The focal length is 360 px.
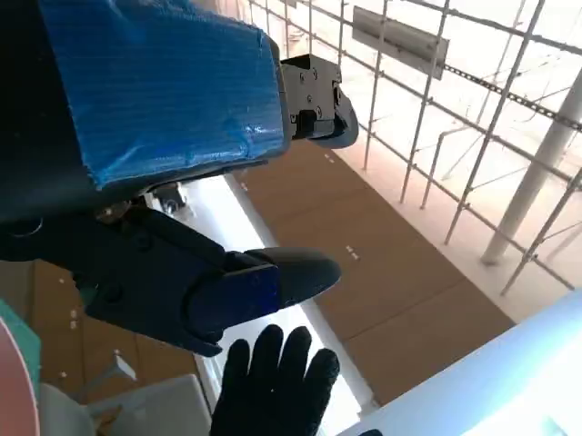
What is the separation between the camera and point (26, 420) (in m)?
0.285

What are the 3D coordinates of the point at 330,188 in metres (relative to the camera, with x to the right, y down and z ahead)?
(0.333, -0.261, 2.937)

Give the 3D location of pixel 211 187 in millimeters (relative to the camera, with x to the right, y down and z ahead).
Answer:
(-726, -303, 3303)

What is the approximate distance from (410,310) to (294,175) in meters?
1.476

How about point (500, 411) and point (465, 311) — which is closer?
point (500, 411)

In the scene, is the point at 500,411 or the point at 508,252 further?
the point at 508,252

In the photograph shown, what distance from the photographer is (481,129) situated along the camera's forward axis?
2599mm

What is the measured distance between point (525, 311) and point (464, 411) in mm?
1703

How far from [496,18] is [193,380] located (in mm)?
2911

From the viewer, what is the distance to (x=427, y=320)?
208.5 centimetres

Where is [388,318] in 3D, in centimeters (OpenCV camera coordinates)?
(58.4, 58.0, 210.3)

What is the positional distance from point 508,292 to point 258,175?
2.088m

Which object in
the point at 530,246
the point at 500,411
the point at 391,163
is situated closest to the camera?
the point at 500,411

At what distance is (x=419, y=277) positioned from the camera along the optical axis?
7.535ft

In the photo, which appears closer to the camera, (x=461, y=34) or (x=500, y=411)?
(x=500, y=411)

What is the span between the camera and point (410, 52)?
2801mm

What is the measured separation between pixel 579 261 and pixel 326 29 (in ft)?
10.144

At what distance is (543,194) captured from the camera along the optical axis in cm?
244.3

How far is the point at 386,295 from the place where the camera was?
7.258 ft

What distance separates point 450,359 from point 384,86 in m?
2.458

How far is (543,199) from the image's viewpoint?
2.441m

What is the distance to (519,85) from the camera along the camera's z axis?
2.366 m

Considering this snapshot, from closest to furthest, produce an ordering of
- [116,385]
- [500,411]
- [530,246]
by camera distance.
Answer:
[500,411] < [116,385] < [530,246]
